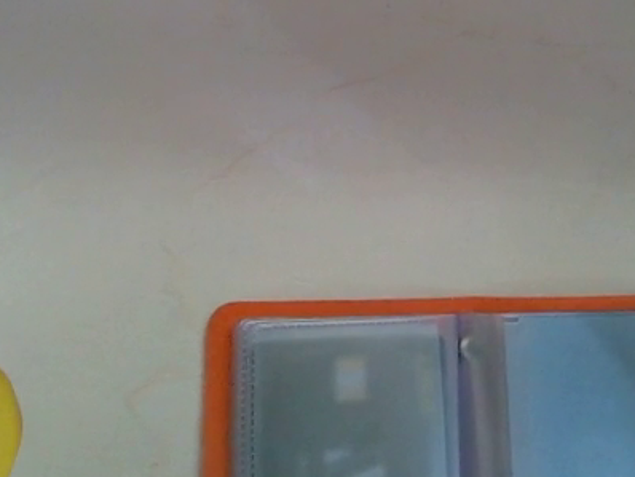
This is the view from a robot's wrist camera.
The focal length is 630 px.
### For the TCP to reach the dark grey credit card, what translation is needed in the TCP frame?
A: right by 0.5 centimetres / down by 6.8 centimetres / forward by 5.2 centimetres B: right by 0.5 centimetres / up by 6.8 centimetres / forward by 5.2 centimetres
A

